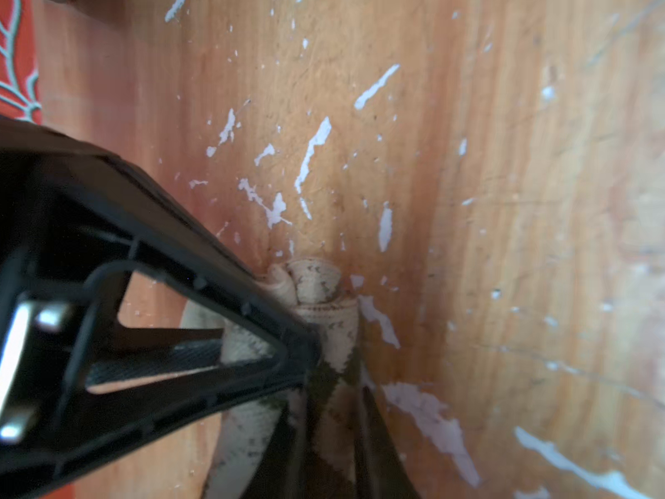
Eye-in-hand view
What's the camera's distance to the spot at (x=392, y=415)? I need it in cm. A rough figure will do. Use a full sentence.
The distance from the camera to the spot at (x=392, y=415) is 11 cm.

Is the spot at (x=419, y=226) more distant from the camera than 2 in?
yes

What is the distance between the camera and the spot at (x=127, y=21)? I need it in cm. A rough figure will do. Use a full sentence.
The z-distance from the camera to the spot at (x=127, y=21) is 21 cm.

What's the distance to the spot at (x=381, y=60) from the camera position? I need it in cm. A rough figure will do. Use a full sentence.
The range from the camera to the spot at (x=381, y=60) is 10 cm.

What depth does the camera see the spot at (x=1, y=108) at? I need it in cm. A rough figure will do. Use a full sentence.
The camera is separated from the spot at (x=1, y=108) by 39 cm.

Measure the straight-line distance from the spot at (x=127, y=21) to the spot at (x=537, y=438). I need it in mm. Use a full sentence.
The straight-line distance between the spot at (x=127, y=21) and the spot at (x=537, y=438) is 333 mm.

